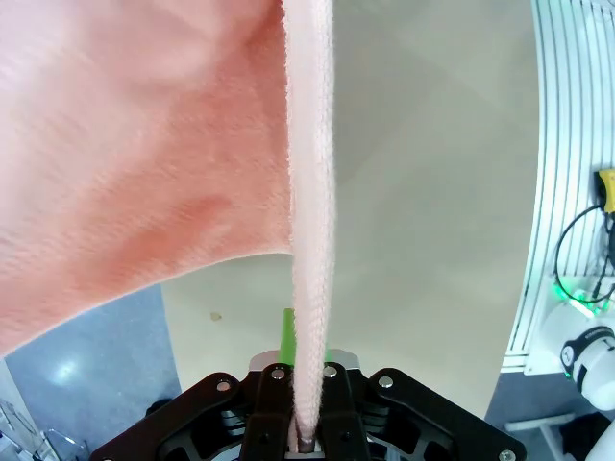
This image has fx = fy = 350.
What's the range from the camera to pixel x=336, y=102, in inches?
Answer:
17.7 in
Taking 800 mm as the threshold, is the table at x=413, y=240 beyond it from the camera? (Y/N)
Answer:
N
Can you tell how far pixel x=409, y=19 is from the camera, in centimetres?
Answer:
40.2 cm
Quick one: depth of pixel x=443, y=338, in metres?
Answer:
0.514 m
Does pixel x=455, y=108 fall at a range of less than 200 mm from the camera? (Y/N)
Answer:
N
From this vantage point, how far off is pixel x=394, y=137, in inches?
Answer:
17.7 in
